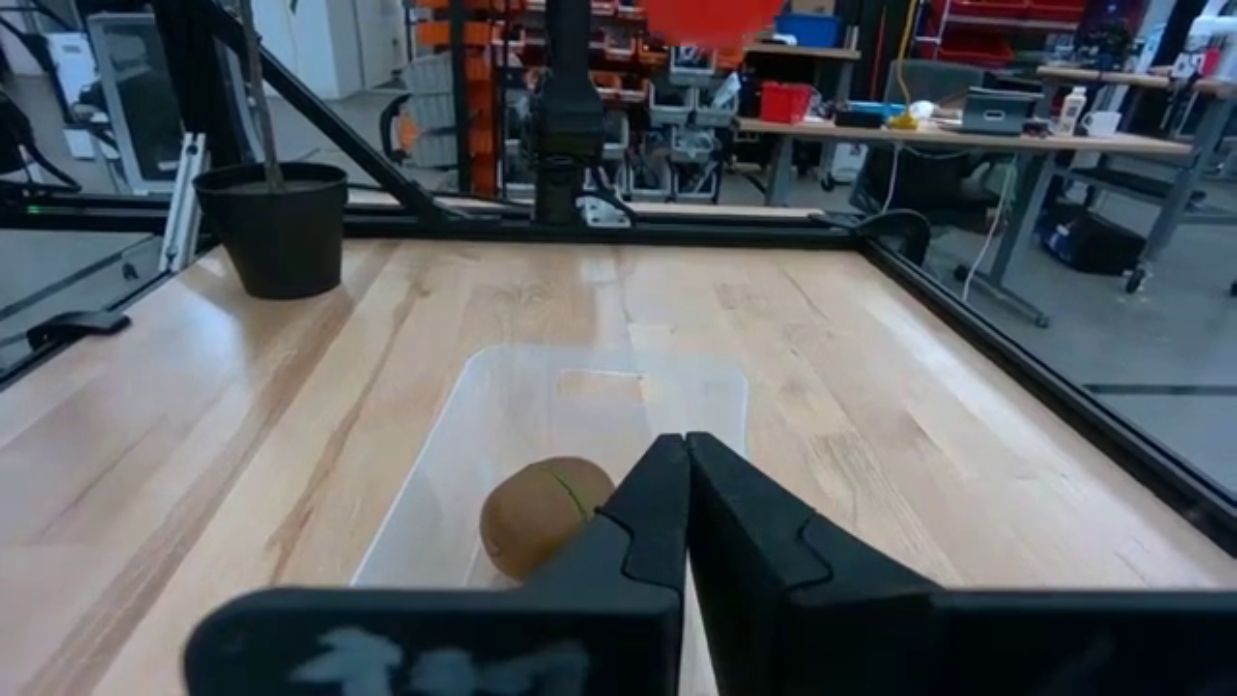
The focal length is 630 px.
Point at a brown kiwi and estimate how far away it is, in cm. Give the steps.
Position in the image: (538, 505)
Edges: (489, 556), (585, 461)
Span in pixels = √((585 - 489)² + (556 - 461)²) = 135 px
Physical span ≈ 6.2 cm
Depth = focal length · physical span / span in pixels = 630 · 6.2 / 135 = 28.9 cm
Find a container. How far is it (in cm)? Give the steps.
Position in the image: (814, 29)
Edges: (777, 30), (839, 30)
Span in pixels = 839 - 777 = 62 px
Physical span ≈ 34.8 cm
Depth = focal length · physical span / span in pixels = 630 · 34.8 / 62 = 353.6 cm
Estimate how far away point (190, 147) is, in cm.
61.7
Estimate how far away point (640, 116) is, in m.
2.180
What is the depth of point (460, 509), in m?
0.336
